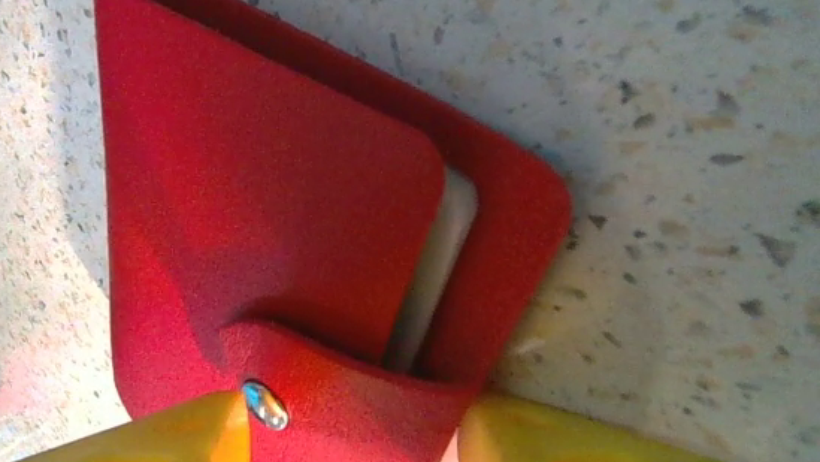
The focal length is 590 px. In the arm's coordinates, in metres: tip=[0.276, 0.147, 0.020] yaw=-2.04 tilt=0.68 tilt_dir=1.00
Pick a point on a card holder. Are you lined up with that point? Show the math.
Card holder: pixel (266, 183)
Spot straight below the gripper: (352, 420)
Gap right in the picture ≈ -0.014 m
Gap up in the picture ≈ 0.038 m
Picture right, in the arm's axes = (cos(yaw), sin(yaw)) = (cos(-2.04), sin(-2.04)) = (-0.452, -0.892)
Picture up, in the arm's axes = (-sin(yaw), cos(yaw)) = (0.892, -0.452)
Move = gap right × picture right + gap up × picture up = -0.014 × (-0.452, -0.892) + 0.038 × (0.892, -0.452) = (0.040, -0.005) m
New position = tip + move = (0.276, 0.147) + (0.040, -0.005) = (0.316, 0.142) m
Distance to move = √(0.040² + (-0.005)²) = 0.040 m
Lined up (within 0.02 m)? 0.040 ≥ 0.02, so no
